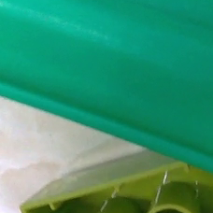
> Estimate the true distance between the point at (76, 52) and the point at (59, 171). [mm] Return JSON.
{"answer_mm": 56}
> From the camera's point of view, which is nearer: the point at (91, 148) or the point at (83, 95)? Return JSON.
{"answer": "point at (83, 95)"}
> Quick one: the point at (130, 90) or the point at (59, 171), which is farther out from the camera? Return JSON.
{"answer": "point at (59, 171)"}
> What's the straight distance from the point at (91, 148) over to the point at (85, 15)? [mm] Return JSON.
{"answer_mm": 56}
